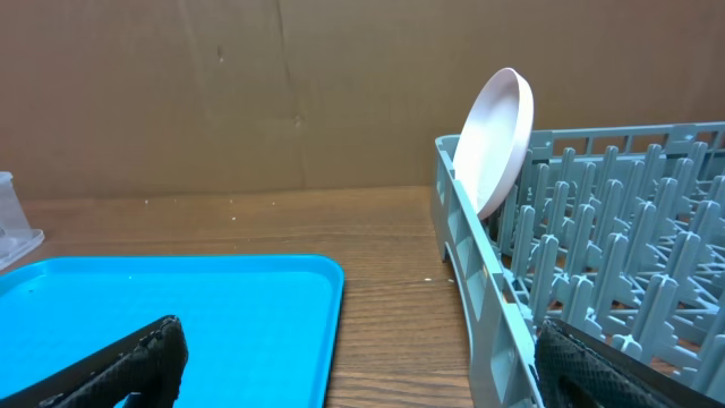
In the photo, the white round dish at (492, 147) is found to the right of the gripper.
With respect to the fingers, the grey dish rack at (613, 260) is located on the right.
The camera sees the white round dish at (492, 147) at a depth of 18.1 inches.
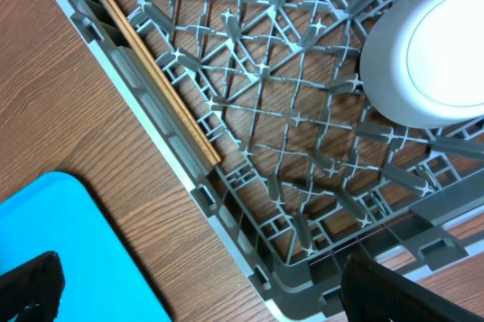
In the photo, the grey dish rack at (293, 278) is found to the right of the gripper.
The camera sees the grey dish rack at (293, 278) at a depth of 12.5 inches.
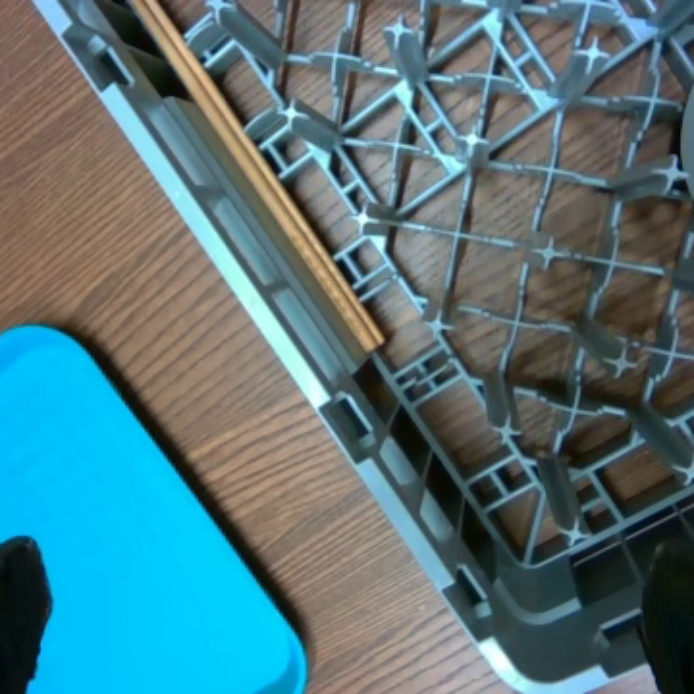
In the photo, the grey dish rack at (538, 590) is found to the right of the gripper.
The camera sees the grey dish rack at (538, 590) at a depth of 12.7 inches.
